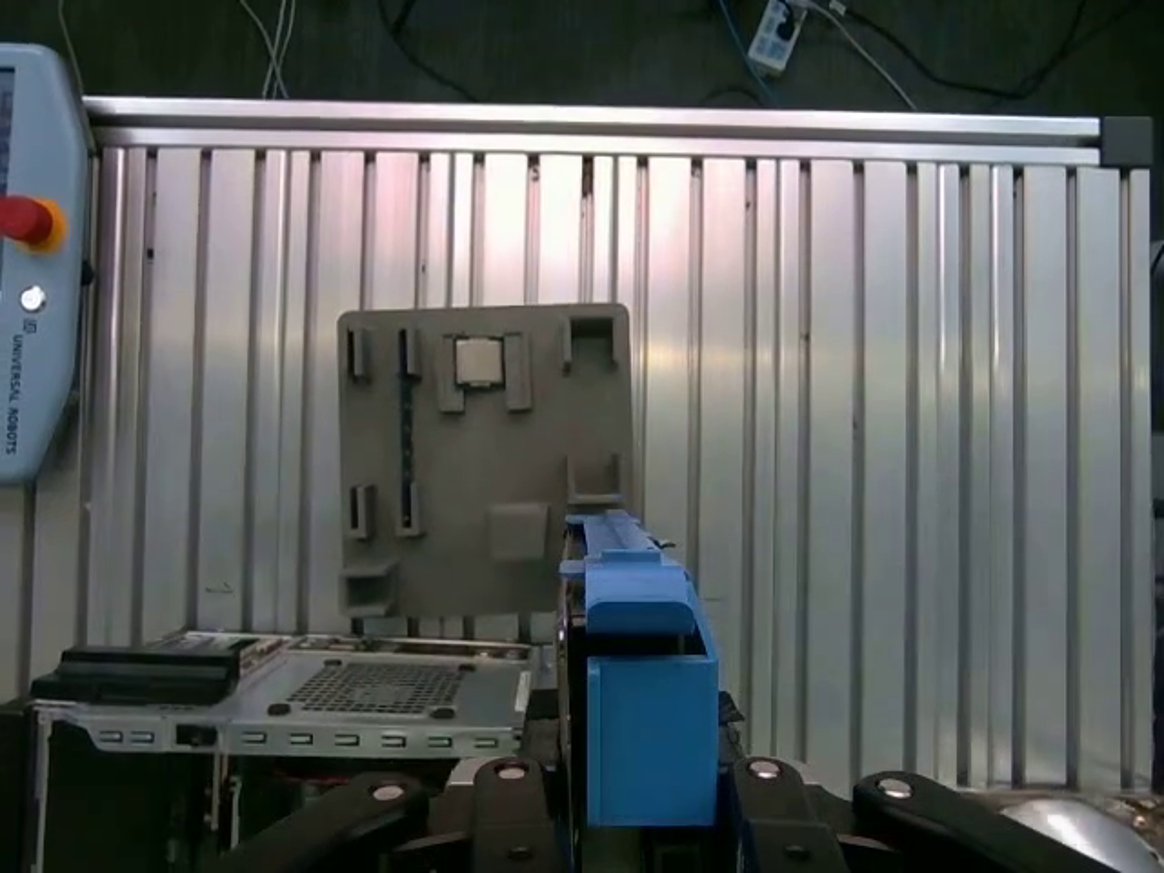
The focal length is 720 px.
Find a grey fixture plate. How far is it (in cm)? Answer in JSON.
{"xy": [488, 457], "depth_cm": 51.2}
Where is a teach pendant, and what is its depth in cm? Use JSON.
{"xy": [28, 273], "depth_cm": 48.0}
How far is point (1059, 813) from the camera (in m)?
0.492
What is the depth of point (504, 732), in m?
0.342
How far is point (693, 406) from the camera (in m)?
0.526
